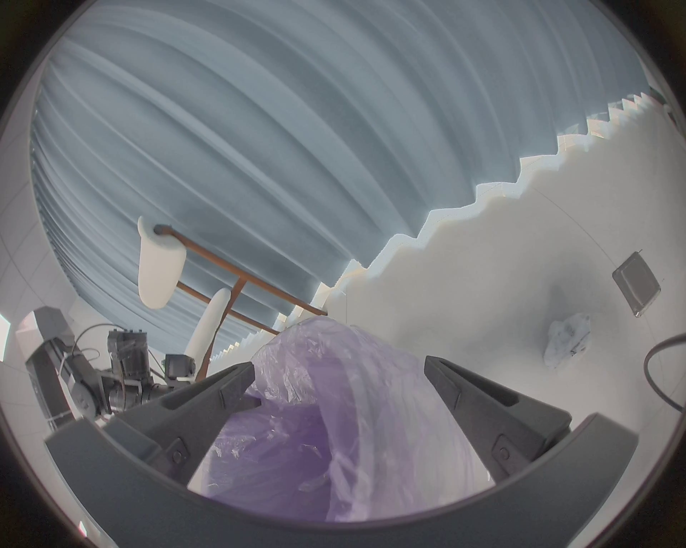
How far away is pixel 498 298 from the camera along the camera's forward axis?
357mm

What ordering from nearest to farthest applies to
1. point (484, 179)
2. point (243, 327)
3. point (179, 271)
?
point (484, 179)
point (179, 271)
point (243, 327)

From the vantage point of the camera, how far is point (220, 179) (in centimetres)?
51.4

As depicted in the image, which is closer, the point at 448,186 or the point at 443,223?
the point at 448,186

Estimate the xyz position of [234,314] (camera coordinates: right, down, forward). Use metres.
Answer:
(-0.528, 0.198, 0.819)

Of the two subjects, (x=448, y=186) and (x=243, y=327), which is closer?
(x=448, y=186)

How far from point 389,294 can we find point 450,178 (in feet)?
1.401

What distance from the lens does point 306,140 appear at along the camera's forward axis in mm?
469

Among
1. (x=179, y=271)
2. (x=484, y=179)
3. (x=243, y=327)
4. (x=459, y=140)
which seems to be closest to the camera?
(x=459, y=140)

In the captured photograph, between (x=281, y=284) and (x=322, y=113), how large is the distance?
0.676 m

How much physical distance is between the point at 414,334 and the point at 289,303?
71.3 centimetres

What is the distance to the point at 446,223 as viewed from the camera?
1.960ft

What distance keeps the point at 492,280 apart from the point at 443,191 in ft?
1.066

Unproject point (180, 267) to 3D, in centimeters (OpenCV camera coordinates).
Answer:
(-60.6, -2.5, 55.6)

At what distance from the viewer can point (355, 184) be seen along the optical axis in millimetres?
566

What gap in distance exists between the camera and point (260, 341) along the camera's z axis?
1167mm

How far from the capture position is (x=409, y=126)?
0.394 metres

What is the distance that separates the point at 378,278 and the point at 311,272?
277 mm

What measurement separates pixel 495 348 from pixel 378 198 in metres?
0.512

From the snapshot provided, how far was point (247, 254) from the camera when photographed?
72.5 cm

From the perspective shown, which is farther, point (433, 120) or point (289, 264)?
point (289, 264)

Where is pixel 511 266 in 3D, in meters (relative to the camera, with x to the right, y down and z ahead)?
(0.426, -0.021, 0.366)

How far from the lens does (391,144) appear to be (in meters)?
0.474
